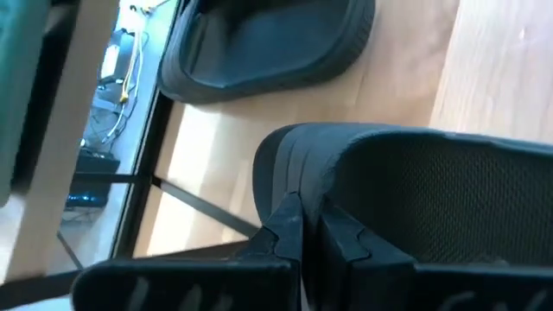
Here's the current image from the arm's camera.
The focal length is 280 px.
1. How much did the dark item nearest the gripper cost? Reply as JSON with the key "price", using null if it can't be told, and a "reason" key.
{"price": null, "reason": "The photo does not show what it cost."}
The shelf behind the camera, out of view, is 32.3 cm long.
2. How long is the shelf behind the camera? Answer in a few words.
32.3 cm long
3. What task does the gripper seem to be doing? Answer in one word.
Grasping
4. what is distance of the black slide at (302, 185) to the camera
10.8cm
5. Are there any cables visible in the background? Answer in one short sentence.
Yes, some cables can be seen at the upper left.
